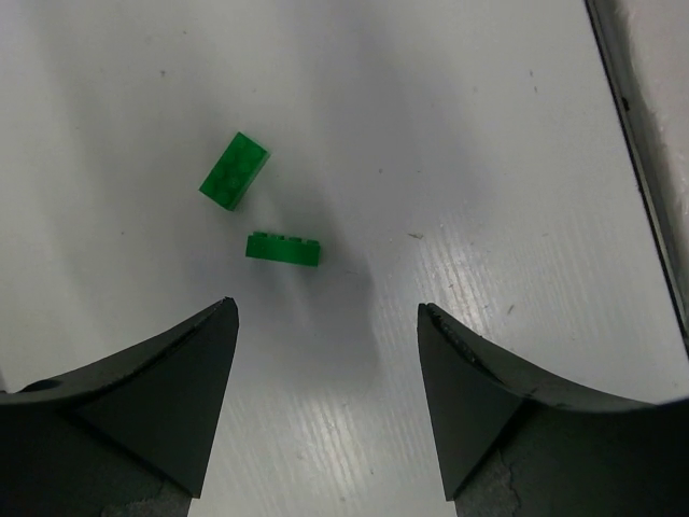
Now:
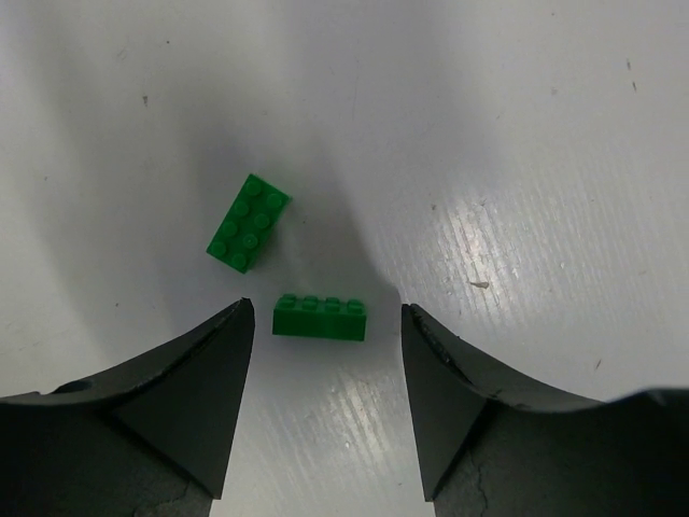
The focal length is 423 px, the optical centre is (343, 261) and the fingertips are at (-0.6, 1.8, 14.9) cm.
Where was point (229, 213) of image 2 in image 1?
[219, 161]
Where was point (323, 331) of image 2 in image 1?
[286, 256]
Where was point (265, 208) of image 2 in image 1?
[248, 158]
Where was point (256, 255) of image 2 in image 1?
[238, 195]
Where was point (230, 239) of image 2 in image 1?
[218, 181]
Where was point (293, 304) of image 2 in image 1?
[264, 233]
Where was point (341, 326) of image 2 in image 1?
[300, 253]
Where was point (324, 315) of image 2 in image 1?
[287, 243]
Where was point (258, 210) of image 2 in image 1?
[242, 159]
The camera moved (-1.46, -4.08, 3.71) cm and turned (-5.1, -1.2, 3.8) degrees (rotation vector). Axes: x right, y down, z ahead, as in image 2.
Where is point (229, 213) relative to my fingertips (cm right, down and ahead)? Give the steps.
Match in image 1: (219, 161)
Lens distortion: small
With the camera's turn undone = (219, 161) rotated by (5.1, 1.2, -3.8) degrees = (218, 129)
Shift in y = 129 - 213 = -84 px
Pixels from centre = 129 - 261 = -132 px
Depth = (focal length · move down - pixels from centre · move ahead) / shift = (423 · (-4.08) - (-132) · 3.71) / (-84) = (-1725.84 - (-489.72)) / (-84) = -1236.12 / (-84) = 14.7 cm
Right of the camera = (x - centre x) · depth / focal length = (229 - 343) · 14.7 / 423 = -4.0 cm
Down from the camera = (y - centre y) · depth / focal length = (213 - 261) · 14.7 / 423 = -1.7 cm
Offset = (right, down, depth) - fingertips = (-4.0, -1.7, 14.7) - (-0.6, 1.8, 14.9) = (-3.4, -3.5, -0.2) cm
Would the fingertips close on that exact spot? no
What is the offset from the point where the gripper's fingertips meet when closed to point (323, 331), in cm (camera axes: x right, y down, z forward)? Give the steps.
Match in image 1: (286, 256)
Lens distortion: small
With the camera's turn undone = (286, 256) rotated by (5.1, 1.2, -3.8) degrees = (293, 222)
Shift in y = 222 - 331 = -109 px
Pixels from centre = 222 - 261 = -39 px
Depth = (focal length · move down - pixels from centre · move ahead) / shift = (423 · (-4.08) - (-39) · 3.71) / (-109) = (-1725.84 - (-144.69)) / (-109) = -1581.15 / (-109) = 14.5 cm
Right of the camera = (x - centre x) · depth / focal length = (323 - 343) · 14.5 / 423 = -0.7 cm
Down from the camera = (y - centre y) · depth / focal length = (331 - 261) · 14.5 / 423 = 2.4 cm
Offset = (right, down, depth) - fingertips = (-0.7, 2.4, 14.5) - (-0.6, 1.8, 14.9) = (-0.1, 0.6, -0.4) cm
Would the fingertips close on that exact spot? yes
